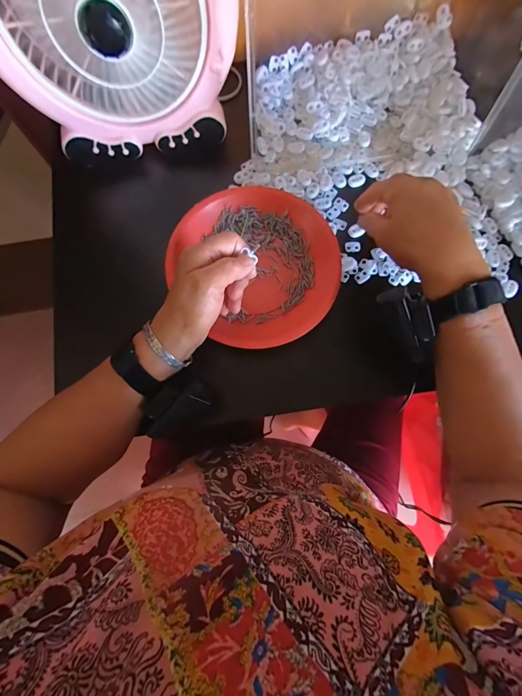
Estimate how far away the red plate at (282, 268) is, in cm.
37.7
